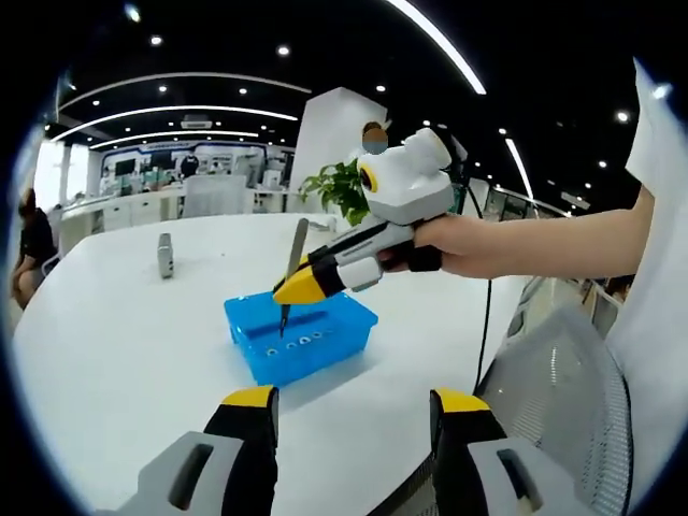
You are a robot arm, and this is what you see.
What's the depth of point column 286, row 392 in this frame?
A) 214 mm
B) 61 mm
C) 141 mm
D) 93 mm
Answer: A
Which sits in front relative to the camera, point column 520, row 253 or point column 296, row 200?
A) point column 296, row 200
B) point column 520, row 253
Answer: B
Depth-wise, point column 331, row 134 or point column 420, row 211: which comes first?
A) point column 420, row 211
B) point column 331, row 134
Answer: A
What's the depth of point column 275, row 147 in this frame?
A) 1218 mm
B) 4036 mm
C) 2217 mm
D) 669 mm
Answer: B
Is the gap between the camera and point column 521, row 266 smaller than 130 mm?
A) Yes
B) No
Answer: B
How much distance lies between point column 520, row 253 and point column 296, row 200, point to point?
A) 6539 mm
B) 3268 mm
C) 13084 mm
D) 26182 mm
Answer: B
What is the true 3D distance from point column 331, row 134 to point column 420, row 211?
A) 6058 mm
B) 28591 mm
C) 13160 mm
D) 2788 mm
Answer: D
